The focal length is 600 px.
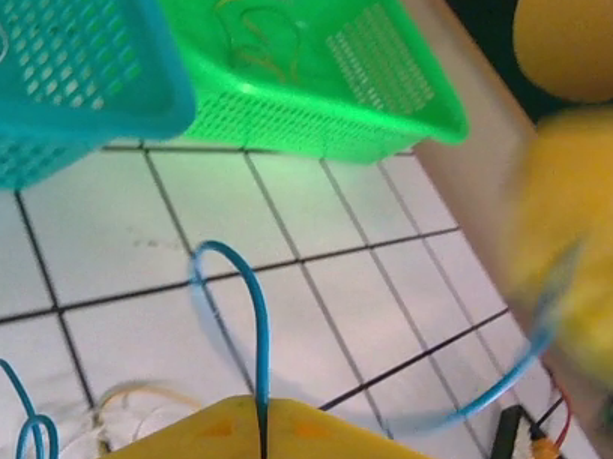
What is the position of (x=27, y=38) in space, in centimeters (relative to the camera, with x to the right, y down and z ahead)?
(-16.2, -11.1, 32.7)

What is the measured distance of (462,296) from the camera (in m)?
0.598

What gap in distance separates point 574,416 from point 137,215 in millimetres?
528

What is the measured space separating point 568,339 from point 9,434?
21.8 cm

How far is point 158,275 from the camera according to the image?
34.3cm

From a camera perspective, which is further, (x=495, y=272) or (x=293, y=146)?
(x=495, y=272)

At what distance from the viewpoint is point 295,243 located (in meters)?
0.453

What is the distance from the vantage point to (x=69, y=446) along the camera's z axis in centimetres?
25.7

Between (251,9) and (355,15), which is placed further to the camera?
(355,15)

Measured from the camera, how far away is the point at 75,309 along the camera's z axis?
293mm

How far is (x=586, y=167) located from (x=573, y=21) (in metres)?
0.625

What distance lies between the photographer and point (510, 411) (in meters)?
0.525

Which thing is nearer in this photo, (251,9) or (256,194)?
(256,194)

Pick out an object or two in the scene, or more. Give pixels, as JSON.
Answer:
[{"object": "blue cable", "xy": [260, 333]}]

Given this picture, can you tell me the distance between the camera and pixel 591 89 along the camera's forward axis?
66.0 cm

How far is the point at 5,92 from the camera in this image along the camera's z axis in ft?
1.053

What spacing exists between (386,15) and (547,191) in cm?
54.7

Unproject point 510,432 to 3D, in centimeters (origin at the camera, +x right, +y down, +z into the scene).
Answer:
(16.2, 16.4, 49.9)
